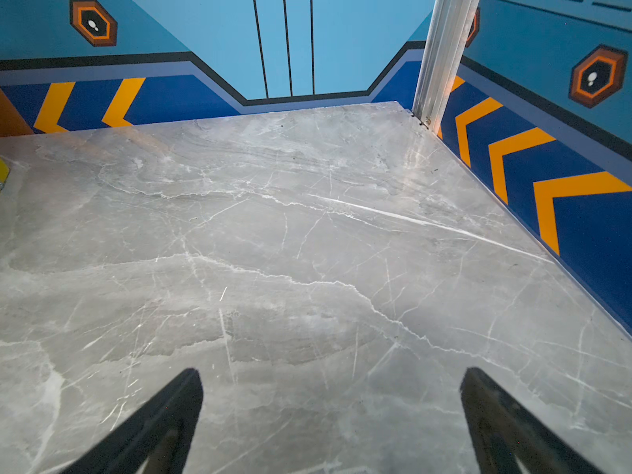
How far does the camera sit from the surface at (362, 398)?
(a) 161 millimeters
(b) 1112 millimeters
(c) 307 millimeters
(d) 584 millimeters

a

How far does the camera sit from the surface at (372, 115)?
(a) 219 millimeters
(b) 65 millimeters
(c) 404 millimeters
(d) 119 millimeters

c

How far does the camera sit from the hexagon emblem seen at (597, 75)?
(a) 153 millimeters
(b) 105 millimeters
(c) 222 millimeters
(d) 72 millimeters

c

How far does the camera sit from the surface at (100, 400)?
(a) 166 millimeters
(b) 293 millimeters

a

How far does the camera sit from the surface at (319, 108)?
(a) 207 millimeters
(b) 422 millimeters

b

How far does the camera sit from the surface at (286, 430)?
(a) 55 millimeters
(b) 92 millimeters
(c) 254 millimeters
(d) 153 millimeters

d

